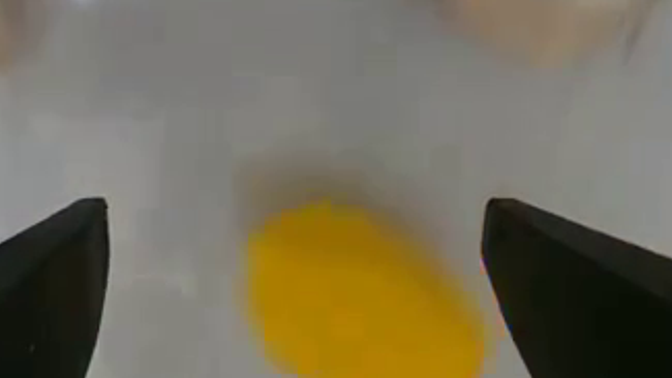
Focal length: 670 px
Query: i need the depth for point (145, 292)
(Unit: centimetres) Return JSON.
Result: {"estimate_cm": 20.0}
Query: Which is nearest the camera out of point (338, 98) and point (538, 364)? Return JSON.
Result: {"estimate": "point (538, 364)"}
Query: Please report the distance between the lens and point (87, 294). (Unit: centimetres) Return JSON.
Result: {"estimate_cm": 9.3}
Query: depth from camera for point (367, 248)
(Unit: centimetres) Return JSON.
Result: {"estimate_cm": 16.9}
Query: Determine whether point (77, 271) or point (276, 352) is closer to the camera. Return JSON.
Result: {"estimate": "point (77, 271)"}
